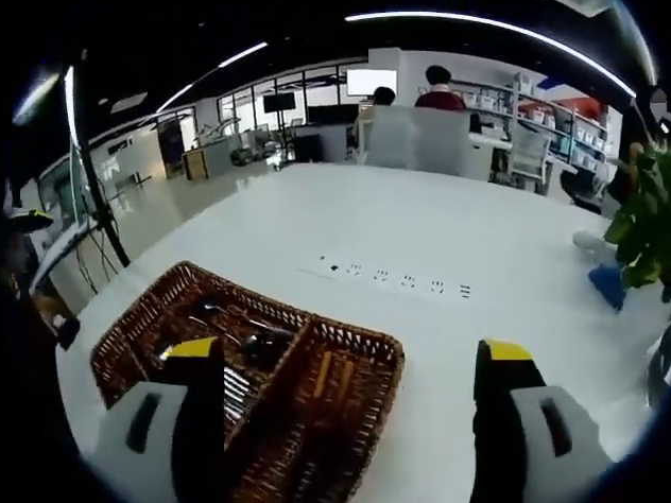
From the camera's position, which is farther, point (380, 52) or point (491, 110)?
point (380, 52)

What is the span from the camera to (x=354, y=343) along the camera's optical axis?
0.213 metres

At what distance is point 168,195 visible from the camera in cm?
358.3

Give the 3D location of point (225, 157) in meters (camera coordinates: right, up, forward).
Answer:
(-2.483, 2.064, 4.251)

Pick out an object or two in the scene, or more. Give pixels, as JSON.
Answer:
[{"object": "tray", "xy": [138, 325]}]

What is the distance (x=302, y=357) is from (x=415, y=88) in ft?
15.816

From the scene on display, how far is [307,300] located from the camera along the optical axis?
11.64 inches

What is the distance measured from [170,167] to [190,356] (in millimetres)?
6806

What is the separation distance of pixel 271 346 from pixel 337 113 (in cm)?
473.4

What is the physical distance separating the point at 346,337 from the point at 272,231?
0.308 metres

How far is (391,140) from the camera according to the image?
87.9 cm

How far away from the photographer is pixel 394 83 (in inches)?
81.81

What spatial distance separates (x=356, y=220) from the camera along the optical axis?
1.530 feet

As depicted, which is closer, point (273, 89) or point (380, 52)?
point (380, 52)

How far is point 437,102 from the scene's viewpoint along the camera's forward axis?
52.22 inches

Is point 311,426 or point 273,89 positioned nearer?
point 311,426

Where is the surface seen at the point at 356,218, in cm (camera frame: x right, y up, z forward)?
(4.4, 7.2, 47.3)

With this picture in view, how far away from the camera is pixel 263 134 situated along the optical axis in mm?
4968
